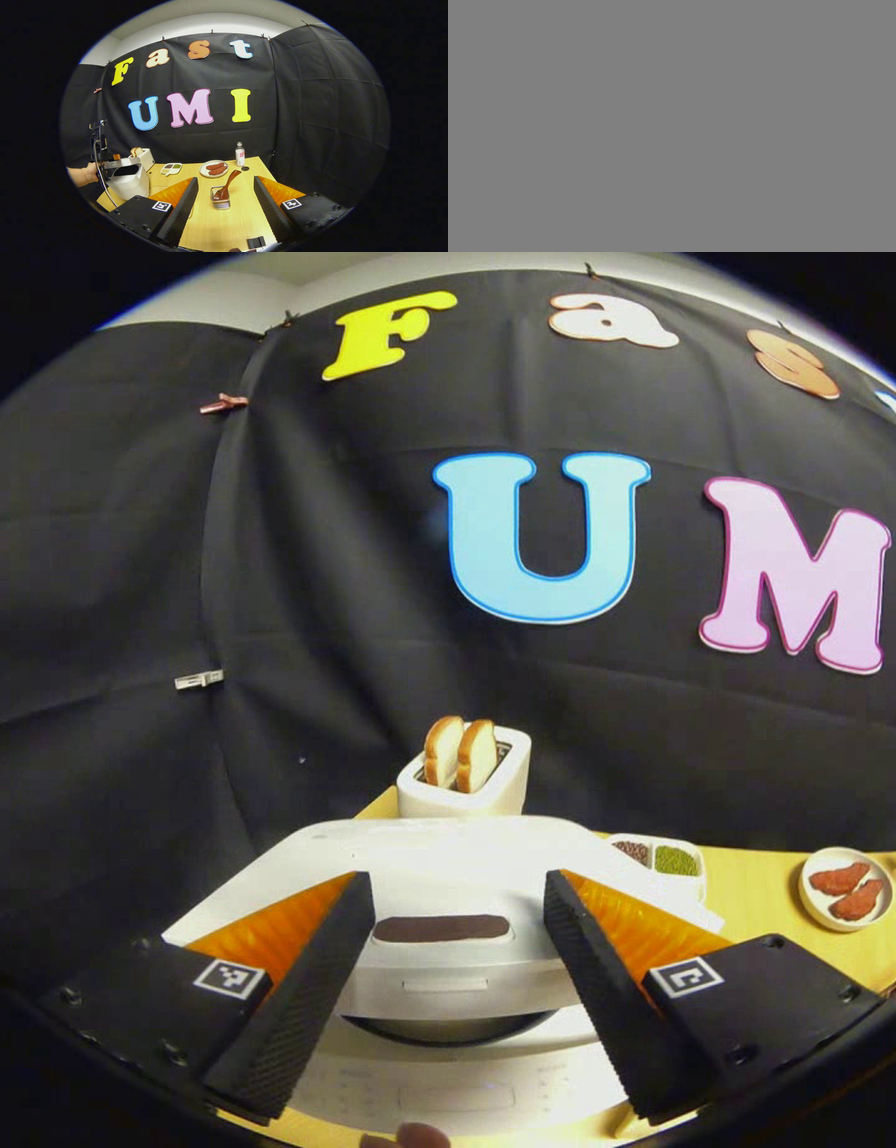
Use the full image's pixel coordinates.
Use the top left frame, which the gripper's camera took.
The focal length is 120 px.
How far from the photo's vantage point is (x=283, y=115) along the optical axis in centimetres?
88.1

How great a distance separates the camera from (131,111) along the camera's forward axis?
752 millimetres

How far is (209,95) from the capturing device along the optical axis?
0.844m

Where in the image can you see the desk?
[227, 227]

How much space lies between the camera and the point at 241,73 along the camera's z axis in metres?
0.836

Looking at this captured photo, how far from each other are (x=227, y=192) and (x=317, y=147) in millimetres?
682

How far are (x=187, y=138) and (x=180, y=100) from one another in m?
0.366

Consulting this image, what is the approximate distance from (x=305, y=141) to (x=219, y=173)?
0.681 metres

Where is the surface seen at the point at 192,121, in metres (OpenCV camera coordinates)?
(-0.249, -0.066, 0.870)

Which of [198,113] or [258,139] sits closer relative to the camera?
[198,113]

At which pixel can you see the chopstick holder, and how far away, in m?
(220, 203), 0.354 m

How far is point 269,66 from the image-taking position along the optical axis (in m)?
0.853

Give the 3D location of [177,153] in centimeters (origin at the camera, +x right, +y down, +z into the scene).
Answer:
(-41.3, 25.1, 91.3)

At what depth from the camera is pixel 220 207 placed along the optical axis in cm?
36.0

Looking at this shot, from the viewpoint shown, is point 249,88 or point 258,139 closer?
point 249,88

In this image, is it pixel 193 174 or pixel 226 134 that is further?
pixel 226 134

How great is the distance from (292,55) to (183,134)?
4.092ft

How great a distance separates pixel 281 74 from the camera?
82.2cm

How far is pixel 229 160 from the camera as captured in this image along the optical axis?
3.214 feet
